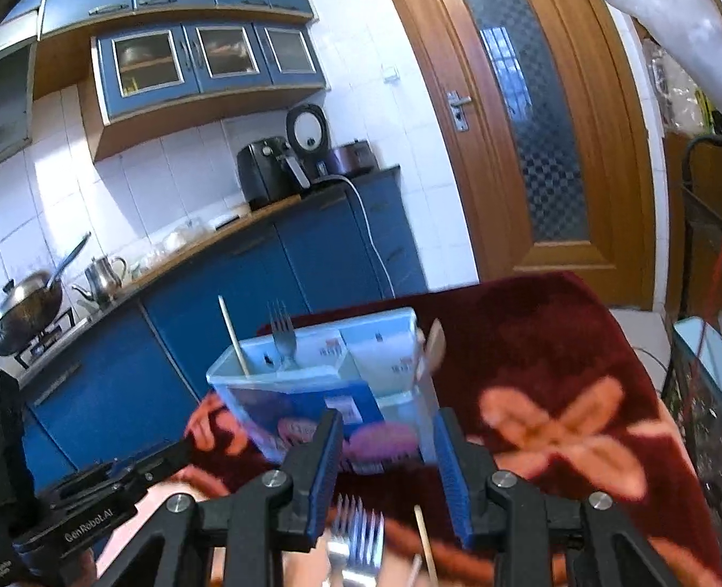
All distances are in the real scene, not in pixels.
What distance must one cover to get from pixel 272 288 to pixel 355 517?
822mm

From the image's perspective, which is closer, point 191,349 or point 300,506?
point 300,506

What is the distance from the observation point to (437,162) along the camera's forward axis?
1.382m

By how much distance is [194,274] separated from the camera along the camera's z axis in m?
0.764

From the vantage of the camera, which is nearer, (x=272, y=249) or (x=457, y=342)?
(x=457, y=342)

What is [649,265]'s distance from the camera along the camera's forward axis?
0.988m

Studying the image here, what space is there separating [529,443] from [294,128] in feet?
5.092

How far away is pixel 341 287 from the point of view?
1203mm

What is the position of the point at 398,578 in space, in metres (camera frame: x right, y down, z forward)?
(0.021, 0.183, 0.153)

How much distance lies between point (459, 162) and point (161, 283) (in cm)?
120.8

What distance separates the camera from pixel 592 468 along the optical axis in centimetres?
16.8

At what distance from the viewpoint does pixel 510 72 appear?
3.242 ft

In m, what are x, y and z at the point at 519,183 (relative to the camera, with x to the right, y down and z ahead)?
(0.642, -0.474, 1.204)

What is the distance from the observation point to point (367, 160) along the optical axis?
4.678 ft

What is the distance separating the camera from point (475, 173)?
50.52 inches

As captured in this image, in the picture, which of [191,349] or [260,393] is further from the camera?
[191,349]

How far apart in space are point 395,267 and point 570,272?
3.474 ft

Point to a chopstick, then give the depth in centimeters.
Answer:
(429,557), 16.0 centimeters
